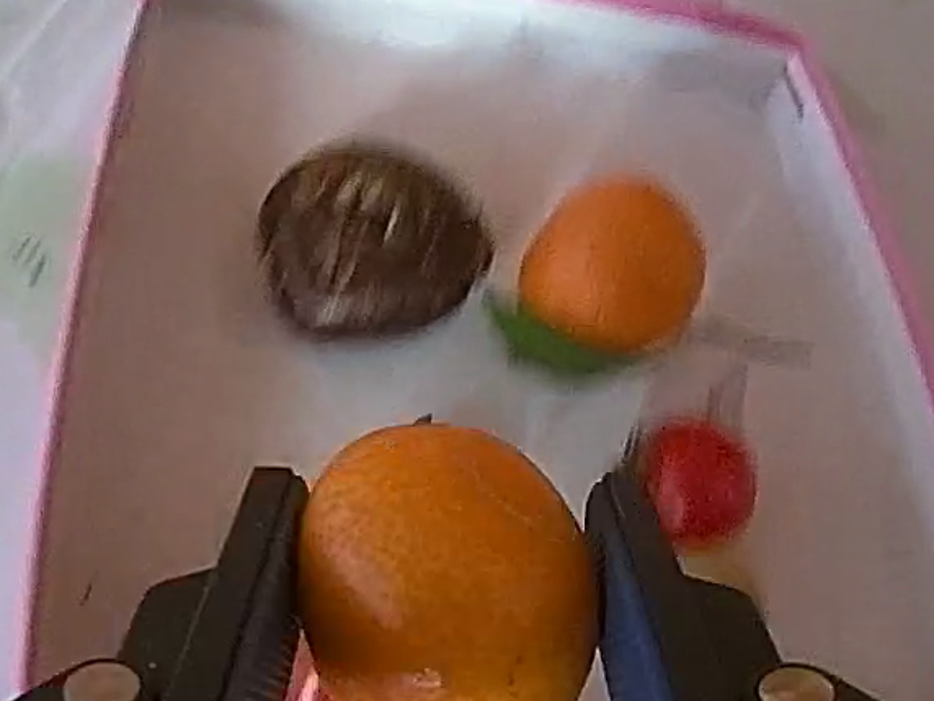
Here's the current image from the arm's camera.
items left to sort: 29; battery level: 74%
What's the grasp width for the dark brown fruit @ x=373, y=241? Give it in mm. 47
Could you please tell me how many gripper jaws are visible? There are two gripper jaws visible.
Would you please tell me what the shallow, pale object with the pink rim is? It is a shallow box or tray.
Tell me how far into the scene the dark brown fruit @ x=373, y=241 sits, measured from the camera. Give it in mm. 200
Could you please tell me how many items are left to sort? There are 29 items left to sort.
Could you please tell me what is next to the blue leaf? The leaf is actually green, and a round orange fruit is right next to it.
